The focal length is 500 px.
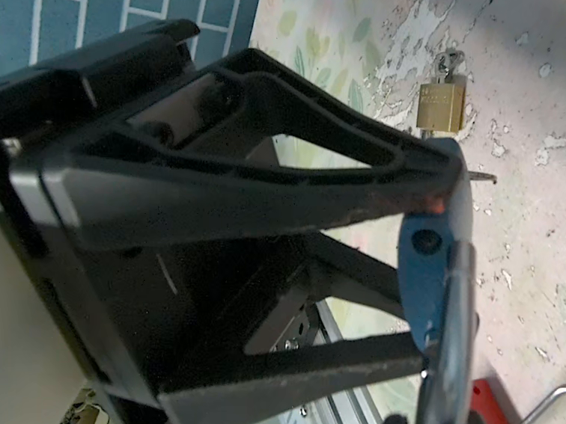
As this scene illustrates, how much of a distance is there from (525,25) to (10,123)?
21.9 centimetres

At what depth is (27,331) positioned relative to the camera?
0.476 feet

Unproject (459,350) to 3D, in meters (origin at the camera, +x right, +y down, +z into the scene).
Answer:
(0.032, 0.024, 0.090)

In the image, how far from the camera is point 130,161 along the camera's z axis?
12.0cm

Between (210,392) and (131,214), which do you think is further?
(210,392)

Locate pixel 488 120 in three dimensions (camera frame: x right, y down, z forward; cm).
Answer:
(11.3, -4.6, 25.9)

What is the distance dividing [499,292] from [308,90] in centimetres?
17.1

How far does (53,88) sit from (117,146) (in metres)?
0.024

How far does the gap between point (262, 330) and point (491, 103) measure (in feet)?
0.585

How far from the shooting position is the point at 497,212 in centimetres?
25.3

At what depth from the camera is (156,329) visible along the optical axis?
0.145 m

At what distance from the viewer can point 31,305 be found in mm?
147

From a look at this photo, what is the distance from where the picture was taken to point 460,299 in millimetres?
96

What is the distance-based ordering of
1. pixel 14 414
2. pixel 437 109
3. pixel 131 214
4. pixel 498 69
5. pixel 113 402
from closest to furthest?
pixel 131 214
pixel 14 414
pixel 113 402
pixel 498 69
pixel 437 109

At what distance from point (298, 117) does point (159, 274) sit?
51mm

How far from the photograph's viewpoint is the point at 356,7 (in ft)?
1.306

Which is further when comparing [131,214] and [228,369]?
[228,369]

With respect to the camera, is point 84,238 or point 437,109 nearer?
point 84,238

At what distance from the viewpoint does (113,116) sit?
0.421ft

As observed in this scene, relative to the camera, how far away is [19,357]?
0.464ft

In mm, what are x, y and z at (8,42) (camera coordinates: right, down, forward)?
(-291, -182, 653)

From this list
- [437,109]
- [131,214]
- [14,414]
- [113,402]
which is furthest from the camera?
[437,109]
